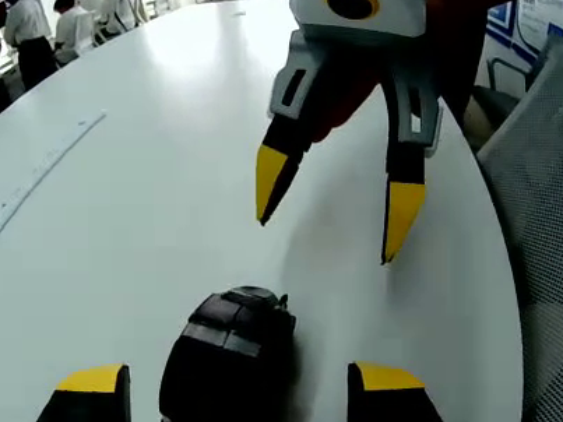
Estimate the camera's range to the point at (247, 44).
It's about 25.4 inches away.
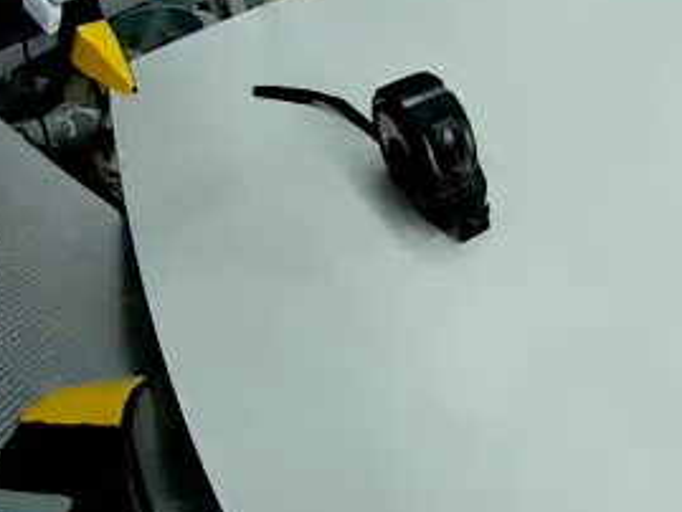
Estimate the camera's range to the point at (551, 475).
It's about 9.6 inches away.
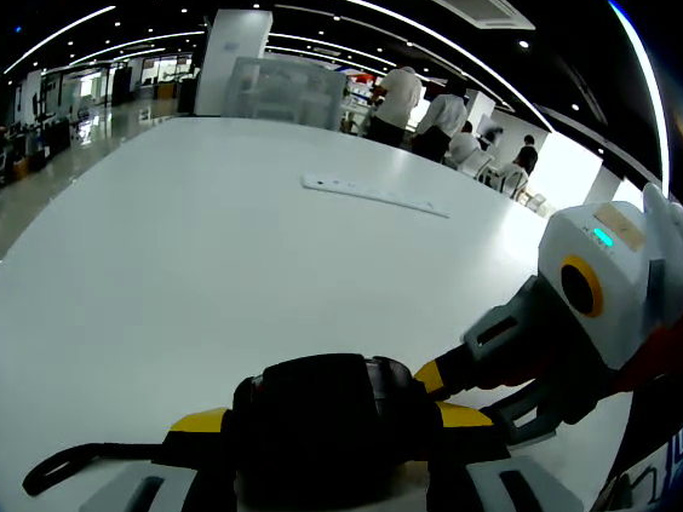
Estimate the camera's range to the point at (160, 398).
It's about 4.3 inches away.
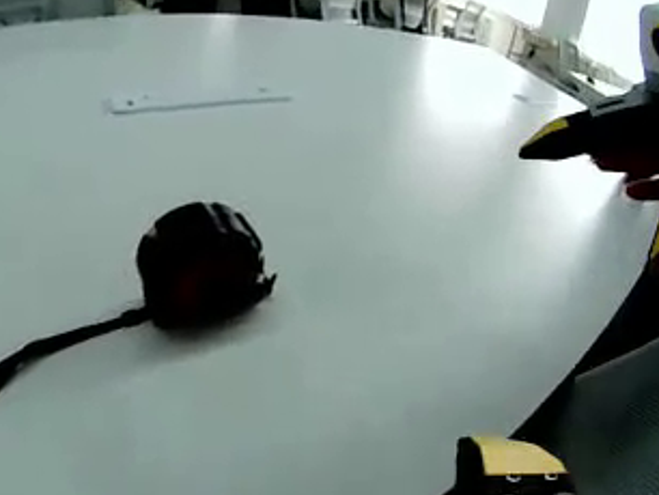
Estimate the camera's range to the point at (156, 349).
It's about 11.6 inches away.
